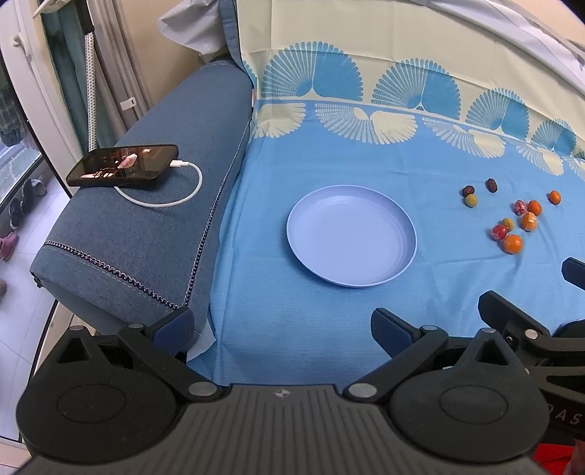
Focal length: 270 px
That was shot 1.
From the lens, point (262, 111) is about 64.9 cm away.
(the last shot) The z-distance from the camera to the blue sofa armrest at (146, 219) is 27.4 cm.
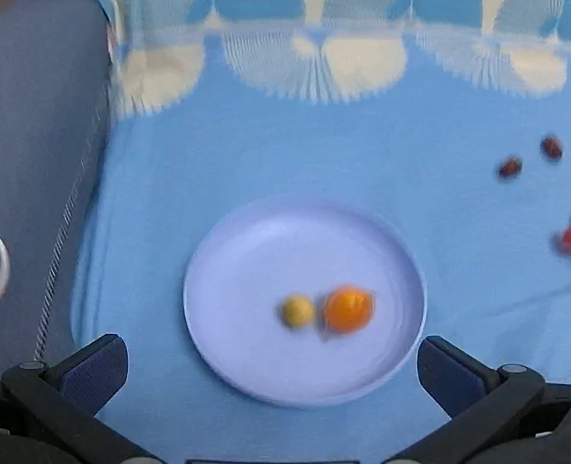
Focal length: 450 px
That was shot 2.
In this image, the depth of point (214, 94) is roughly 57.7 cm.
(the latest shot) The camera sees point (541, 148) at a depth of 50.0 cm.
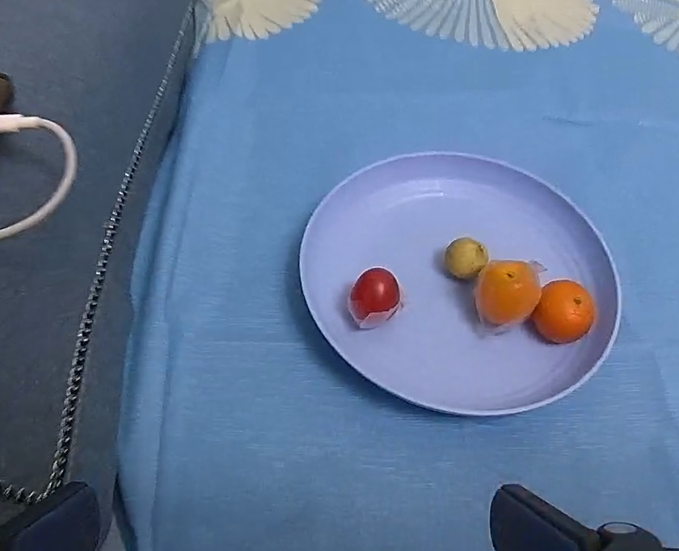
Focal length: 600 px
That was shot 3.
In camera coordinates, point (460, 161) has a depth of 41.4 cm.
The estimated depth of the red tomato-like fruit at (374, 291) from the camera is 33.9 cm.
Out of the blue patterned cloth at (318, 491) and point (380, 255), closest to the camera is the blue patterned cloth at (318, 491).
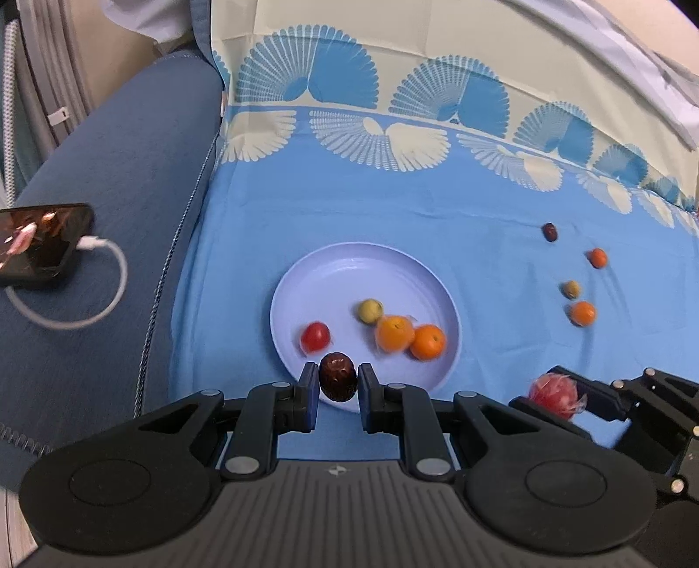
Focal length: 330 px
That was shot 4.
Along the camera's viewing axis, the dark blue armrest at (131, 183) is 25.7 cm out.
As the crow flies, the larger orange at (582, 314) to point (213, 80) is 68.7 cm.
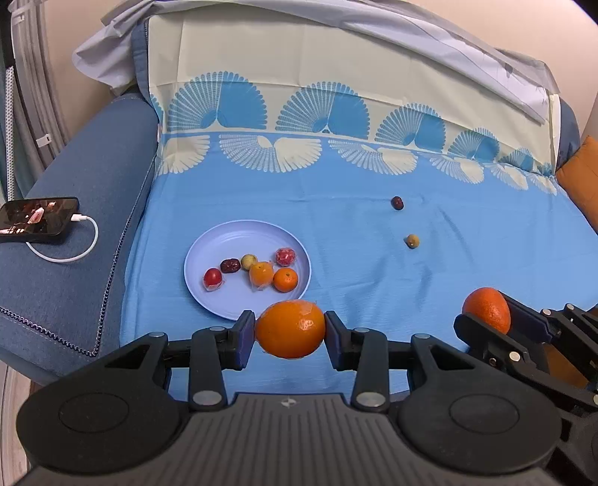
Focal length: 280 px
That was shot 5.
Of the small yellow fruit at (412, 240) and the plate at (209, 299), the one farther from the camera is the small yellow fruit.
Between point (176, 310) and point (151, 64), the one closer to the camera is point (176, 310).
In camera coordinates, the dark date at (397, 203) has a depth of 59.1 cm.
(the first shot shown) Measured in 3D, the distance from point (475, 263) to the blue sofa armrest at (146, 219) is 47.5 cm.
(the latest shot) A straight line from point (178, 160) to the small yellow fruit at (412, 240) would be 58.2 cm long.
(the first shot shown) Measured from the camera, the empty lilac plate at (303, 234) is 41.3 cm away.
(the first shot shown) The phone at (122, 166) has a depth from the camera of 29.0 cm.
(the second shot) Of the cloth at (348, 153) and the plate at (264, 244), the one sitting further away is the cloth.
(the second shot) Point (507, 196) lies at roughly 45.3 cm from the camera.
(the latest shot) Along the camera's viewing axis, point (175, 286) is 40.8 cm out.
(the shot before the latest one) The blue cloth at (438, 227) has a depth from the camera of 44.9 cm.
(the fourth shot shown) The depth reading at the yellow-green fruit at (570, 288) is 39.6 cm.
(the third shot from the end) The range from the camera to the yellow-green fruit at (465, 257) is 36.2 cm.
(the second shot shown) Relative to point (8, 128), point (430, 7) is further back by 28.6 cm.
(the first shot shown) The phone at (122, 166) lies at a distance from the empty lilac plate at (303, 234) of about 27.6 cm.
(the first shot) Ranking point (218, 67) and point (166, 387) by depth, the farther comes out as point (218, 67).
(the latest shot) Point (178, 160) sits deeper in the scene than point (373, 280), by 18.3 cm.
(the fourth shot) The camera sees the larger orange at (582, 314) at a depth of 36.2 cm.
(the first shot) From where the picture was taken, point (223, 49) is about 62.0 cm away.
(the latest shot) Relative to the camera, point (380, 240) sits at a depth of 52.6 cm.
